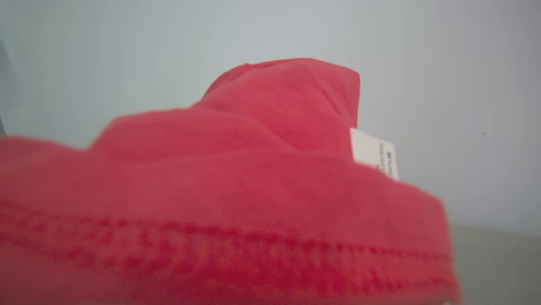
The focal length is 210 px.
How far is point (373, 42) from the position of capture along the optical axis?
0.533 meters

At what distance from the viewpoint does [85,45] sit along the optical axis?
63.1 cm

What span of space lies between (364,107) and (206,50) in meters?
0.489

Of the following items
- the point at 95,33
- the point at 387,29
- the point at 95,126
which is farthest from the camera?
the point at 95,126

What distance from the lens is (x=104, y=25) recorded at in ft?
1.977

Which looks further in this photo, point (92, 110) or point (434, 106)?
point (92, 110)

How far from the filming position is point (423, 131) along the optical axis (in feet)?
1.960

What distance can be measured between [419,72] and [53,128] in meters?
1.272

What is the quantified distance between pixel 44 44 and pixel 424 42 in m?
1.182

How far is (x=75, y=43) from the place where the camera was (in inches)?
24.87

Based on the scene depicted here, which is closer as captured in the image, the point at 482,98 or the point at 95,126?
the point at 482,98

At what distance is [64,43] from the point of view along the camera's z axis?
636mm

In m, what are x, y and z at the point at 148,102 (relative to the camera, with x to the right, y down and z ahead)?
(-0.401, -0.220, 0.677)

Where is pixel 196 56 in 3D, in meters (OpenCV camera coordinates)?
(-0.217, -0.334, 0.606)

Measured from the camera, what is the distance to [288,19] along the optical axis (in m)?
0.540

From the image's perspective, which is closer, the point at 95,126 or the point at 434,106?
the point at 434,106

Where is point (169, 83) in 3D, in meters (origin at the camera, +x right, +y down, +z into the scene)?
(-0.315, -0.271, 0.645)

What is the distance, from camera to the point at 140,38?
1.984 feet

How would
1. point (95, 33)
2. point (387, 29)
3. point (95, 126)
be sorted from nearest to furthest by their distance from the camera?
point (387, 29)
point (95, 33)
point (95, 126)

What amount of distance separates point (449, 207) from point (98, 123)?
1.264 meters

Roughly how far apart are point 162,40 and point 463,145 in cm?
95.2

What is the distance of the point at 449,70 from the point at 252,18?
55.4 cm

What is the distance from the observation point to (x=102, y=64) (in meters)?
0.648
